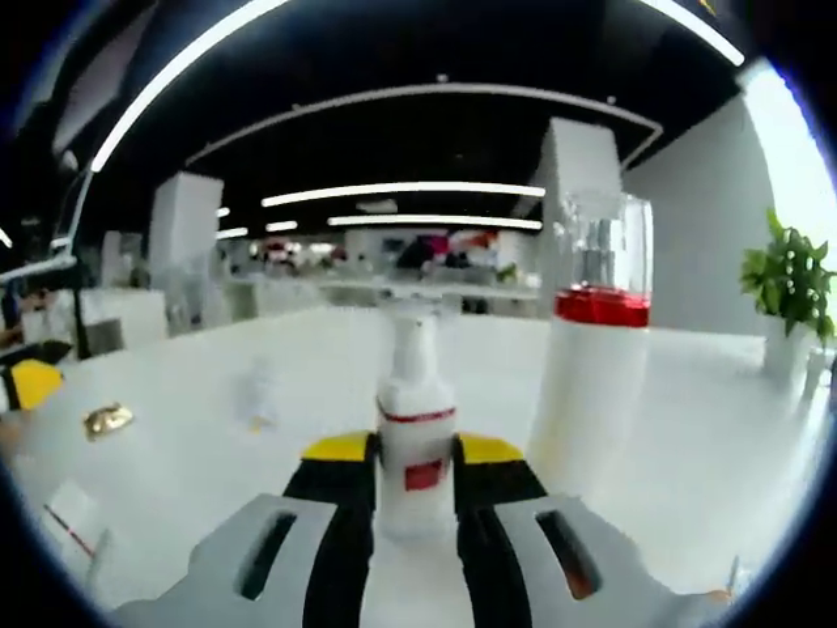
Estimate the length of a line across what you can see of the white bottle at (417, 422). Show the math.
True span ≈ 2.8 cm
Edges: (379, 422), (454, 422)
Span in the image = 454 - 379 = 75 px
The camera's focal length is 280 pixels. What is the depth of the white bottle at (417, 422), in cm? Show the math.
Depth = focal length × true span / span in the image = 280 × 2.8 / 75 = 10.5 cm
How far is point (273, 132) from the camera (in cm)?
266.3
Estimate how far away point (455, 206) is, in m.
4.748
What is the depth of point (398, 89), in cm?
198.8
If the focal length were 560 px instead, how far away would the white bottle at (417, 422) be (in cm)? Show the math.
Depth = focal length × true span / span in the image = 560 × 2.8 / 75 = 20.9 cm
